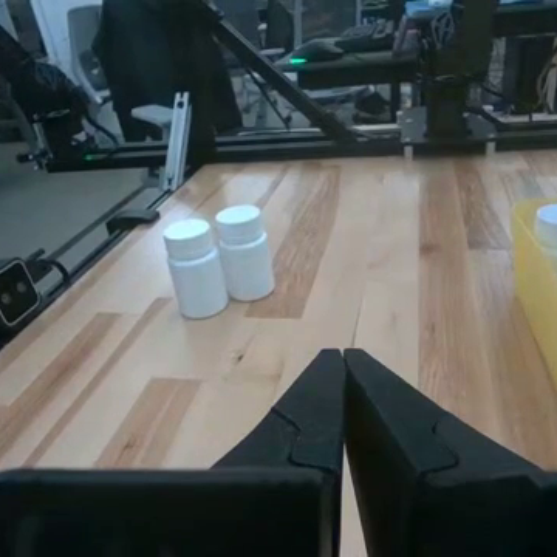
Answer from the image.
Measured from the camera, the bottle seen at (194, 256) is 37.3 centimetres away.
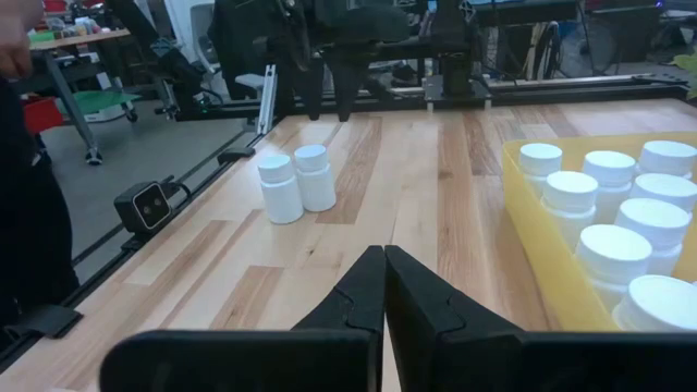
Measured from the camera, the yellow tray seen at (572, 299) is 21.8 centimetres away.
